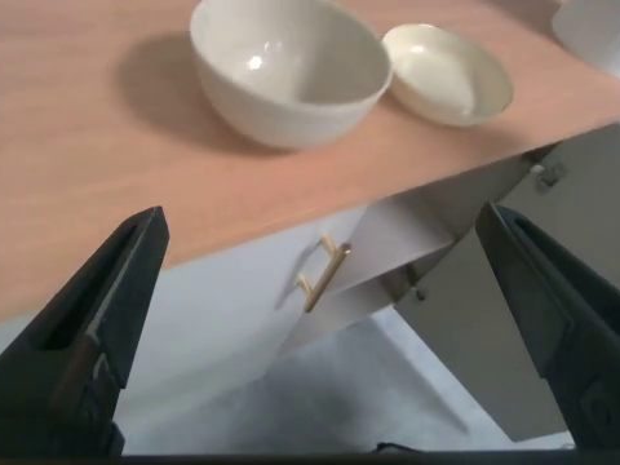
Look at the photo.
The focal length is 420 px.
- What distance separates the spot at pixel (309,235) from the camera, in millimetres? Number only.
= 398
- How much more remote from the camera is the spot at pixel (416,153) than the spot at pixel (67,159), in millimetres? Number only.
= 111
- Which is farther from the spot the photo was taken from, the spot at pixel (71,115) or the spot at pixel (430,76)?
= spot at pixel (430,76)
- Compared to the spot at pixel (26,243), how much farther from the lens is the spot at pixel (451,252), in millimetres? Number only.
= 658
- If you stretched a string from the spot at pixel (309,235) straight to the spot at pixel (71,115), how long would it be, in millimetres? Number only.
= 217
- Length of the straight line joining the spot at pixel (26,243) and the spot at pixel (67,159), in millimetres? Number only.
= 66
